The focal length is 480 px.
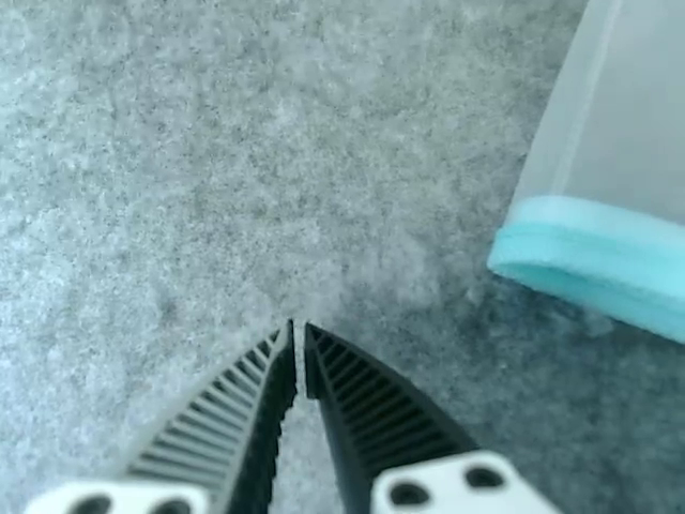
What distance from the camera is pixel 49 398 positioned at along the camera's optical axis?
181 millimetres

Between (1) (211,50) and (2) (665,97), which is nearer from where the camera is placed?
(2) (665,97)

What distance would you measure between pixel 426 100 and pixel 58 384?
0.551ft

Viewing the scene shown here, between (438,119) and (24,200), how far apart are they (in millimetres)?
165

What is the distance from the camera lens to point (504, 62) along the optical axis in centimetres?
15.7

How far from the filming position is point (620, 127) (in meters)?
0.140

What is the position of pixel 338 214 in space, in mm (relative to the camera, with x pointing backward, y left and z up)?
(-164, 1, 16)

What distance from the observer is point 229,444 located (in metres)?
0.089

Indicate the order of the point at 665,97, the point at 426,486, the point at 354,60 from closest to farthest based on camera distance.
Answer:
the point at 426,486, the point at 665,97, the point at 354,60

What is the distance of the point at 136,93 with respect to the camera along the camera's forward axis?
0.190 meters

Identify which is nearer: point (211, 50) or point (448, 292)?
point (448, 292)

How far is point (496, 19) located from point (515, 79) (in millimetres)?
22

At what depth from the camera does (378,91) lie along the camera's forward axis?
166 millimetres

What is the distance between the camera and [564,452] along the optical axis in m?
0.138

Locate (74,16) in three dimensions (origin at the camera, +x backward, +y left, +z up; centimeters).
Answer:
(-20.3, 11.2, 10.2)

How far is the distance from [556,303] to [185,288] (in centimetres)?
12.3

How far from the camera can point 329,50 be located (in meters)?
0.173

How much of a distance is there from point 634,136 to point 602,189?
1.8 cm

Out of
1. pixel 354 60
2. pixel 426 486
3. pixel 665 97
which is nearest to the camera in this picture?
pixel 426 486

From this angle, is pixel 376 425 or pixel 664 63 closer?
pixel 376 425

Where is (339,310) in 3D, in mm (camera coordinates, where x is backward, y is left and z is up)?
(-160, 0, -16)

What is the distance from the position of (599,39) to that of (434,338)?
103 millimetres

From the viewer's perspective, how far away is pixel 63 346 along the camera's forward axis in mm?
182
